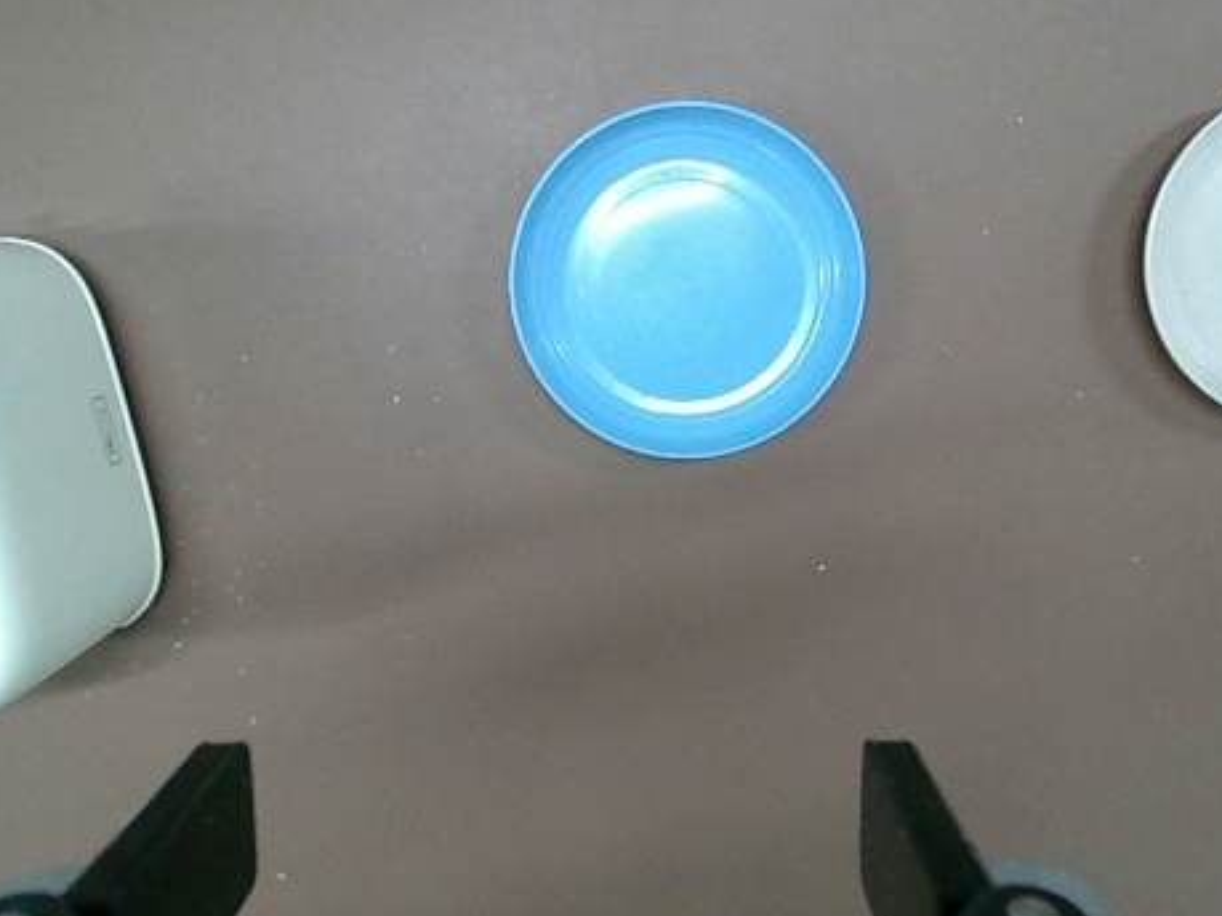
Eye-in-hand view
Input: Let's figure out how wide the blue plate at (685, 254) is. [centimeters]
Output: ~19.7 cm
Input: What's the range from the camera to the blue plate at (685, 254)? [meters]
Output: ~0.586 m
